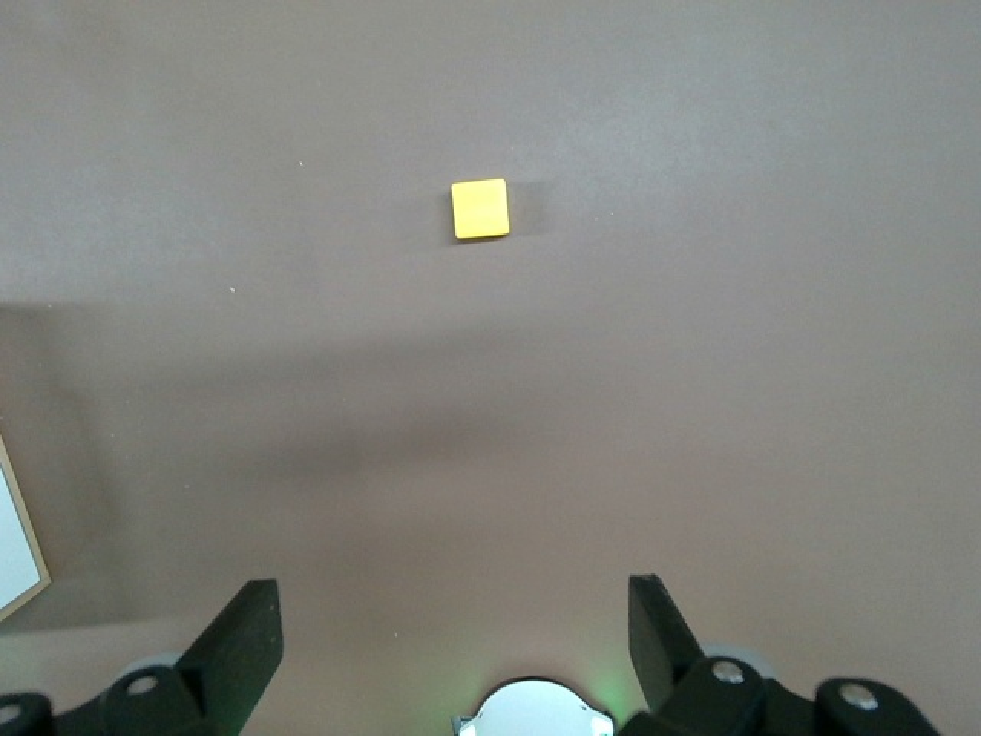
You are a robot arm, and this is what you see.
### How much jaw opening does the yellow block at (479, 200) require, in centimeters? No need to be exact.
5 centimeters

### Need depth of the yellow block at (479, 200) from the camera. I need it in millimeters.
554 millimeters

